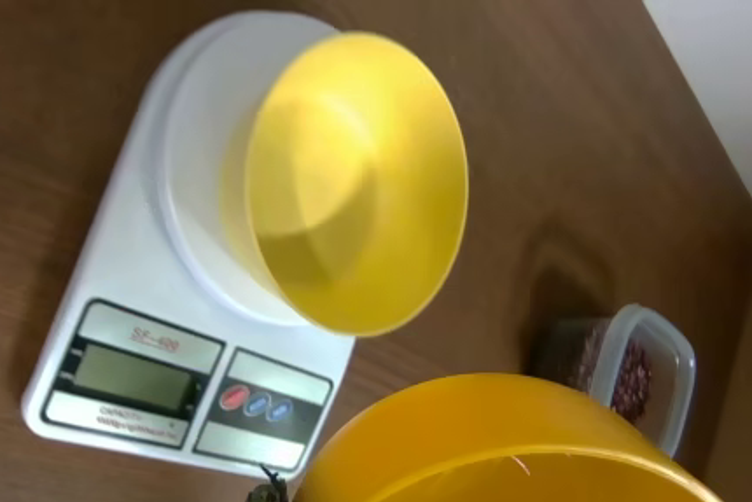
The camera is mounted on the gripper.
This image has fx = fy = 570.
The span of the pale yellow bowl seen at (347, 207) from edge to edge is 0.109 meters.
